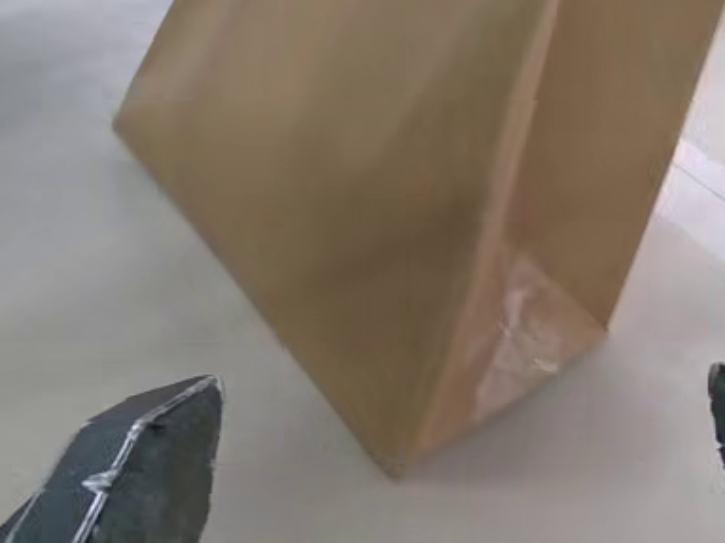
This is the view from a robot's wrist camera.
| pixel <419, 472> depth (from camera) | 21.7 centimeters |
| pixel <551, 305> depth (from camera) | 24.5 centimeters |
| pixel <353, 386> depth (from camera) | 22.3 centimeters |
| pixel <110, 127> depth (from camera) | 33.9 centimeters |
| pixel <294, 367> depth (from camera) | 24.8 centimeters |
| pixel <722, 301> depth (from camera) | 27.6 centimeters |
